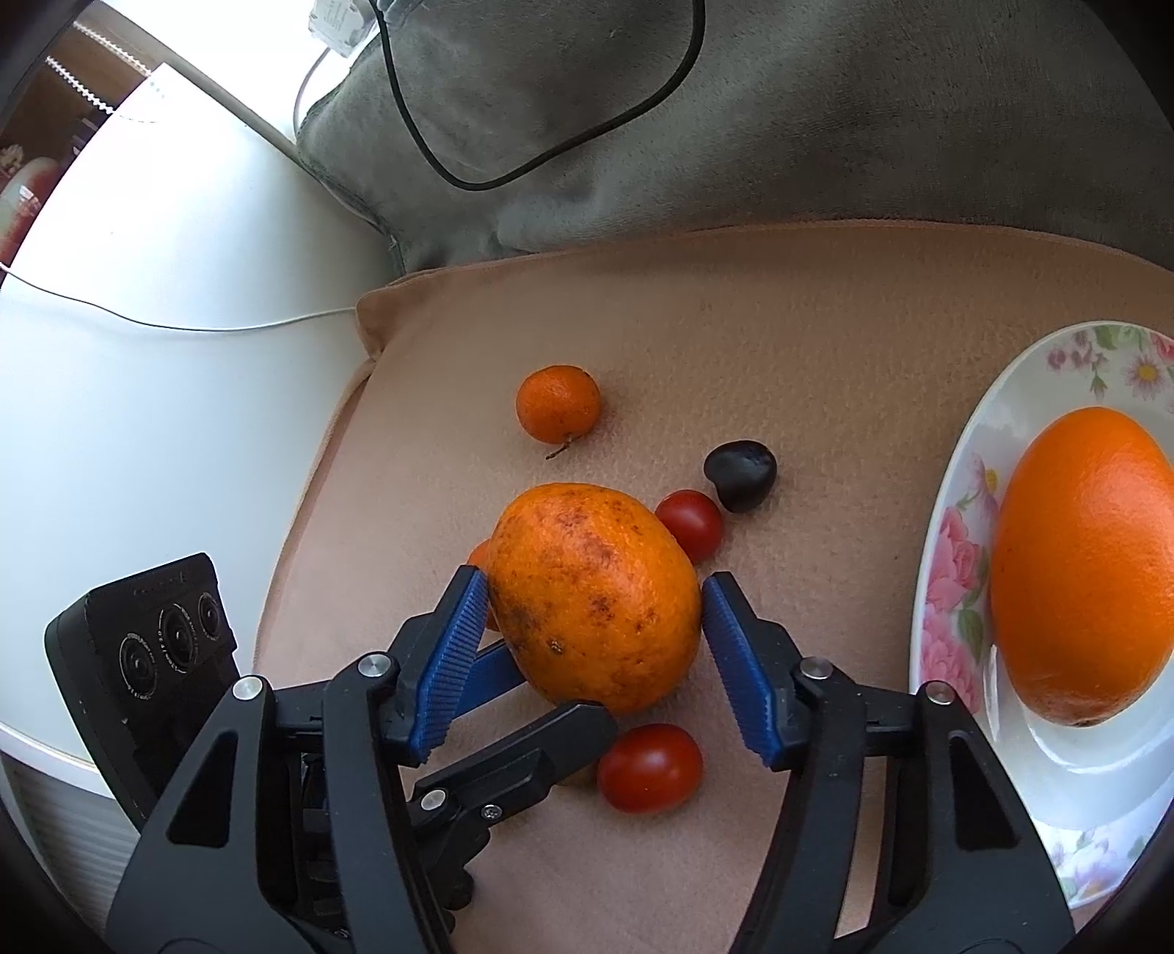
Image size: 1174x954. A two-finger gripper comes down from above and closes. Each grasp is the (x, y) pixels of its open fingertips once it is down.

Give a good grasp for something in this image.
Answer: [[509, 471], [610, 343]]

